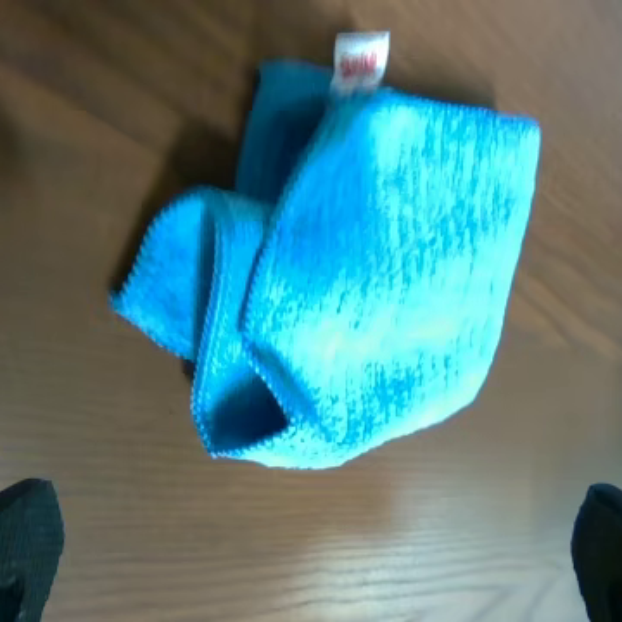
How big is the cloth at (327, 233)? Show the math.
True size ≈ 12.0 cm
Edges: (271, 465), (360, 98)
Size in pixels = √((360 − 271)² + (465 − 98)²) = 378 px
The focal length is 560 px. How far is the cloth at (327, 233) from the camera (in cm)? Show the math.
Depth = focal length × true size ÷ size in pixels = 560 × 12.0 ÷ 378 = 17.8 cm
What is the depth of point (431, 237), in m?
0.210
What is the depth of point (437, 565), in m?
0.341
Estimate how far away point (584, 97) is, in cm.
33.3
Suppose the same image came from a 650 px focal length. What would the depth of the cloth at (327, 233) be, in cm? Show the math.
Depth = focal length × true size ÷ size in pixels = 650 × 12.0 ÷ 378 = 20.6 cm
